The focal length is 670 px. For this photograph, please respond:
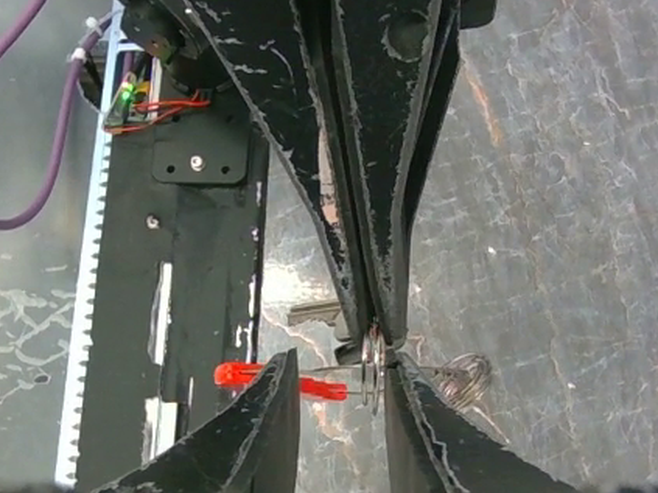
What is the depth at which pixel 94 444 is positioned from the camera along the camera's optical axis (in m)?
0.449

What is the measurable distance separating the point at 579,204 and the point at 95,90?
367 millimetres

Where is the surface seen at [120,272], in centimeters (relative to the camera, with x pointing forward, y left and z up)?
(47.9, 14.7, -1.9)

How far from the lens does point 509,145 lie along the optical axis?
1.600 ft

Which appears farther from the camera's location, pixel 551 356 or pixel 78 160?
pixel 78 160

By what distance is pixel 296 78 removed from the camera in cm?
12.8

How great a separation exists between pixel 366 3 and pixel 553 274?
381mm

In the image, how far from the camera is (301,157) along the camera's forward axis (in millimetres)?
138

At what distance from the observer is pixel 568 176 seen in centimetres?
47.8

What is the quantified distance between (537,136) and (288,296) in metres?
0.213

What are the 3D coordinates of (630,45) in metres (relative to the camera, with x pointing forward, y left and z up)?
(0.502, -0.225, 0.149)

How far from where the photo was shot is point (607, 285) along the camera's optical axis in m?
0.454

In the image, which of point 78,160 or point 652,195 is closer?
point 652,195

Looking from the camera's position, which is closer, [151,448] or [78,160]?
[151,448]

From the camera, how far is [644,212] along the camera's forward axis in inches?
18.35

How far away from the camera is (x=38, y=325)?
474 mm

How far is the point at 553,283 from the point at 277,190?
205 mm

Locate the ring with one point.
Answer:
(372,369)
